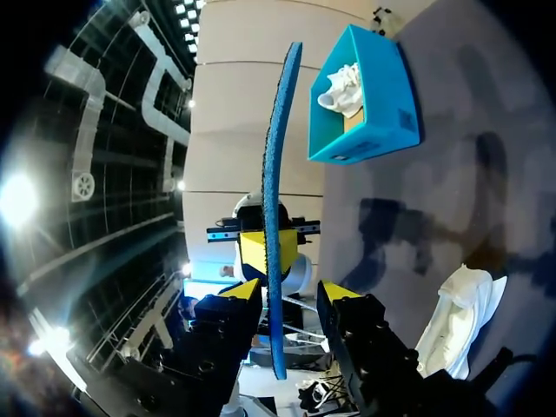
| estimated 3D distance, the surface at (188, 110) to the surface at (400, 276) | 6.45 m |
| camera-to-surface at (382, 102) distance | 0.25 m |
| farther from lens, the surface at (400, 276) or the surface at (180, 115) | the surface at (180, 115) |
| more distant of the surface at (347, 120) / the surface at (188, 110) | the surface at (188, 110) |
